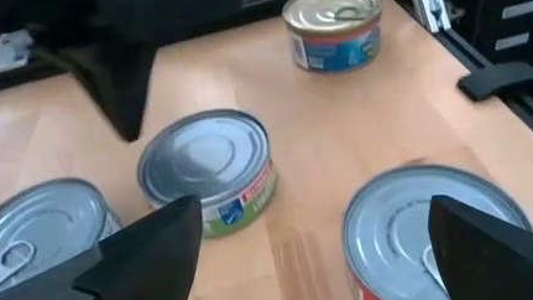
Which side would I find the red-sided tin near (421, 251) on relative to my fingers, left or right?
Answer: right
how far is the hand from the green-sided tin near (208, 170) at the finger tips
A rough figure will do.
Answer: 148 mm
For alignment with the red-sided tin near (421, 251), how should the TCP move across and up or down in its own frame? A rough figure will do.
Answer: 57 mm to the right, then 52 mm down
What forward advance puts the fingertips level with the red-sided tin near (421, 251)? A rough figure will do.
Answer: 61 mm
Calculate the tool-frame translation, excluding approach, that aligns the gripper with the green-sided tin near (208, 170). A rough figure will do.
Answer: 53 mm to the left, then 42 mm down
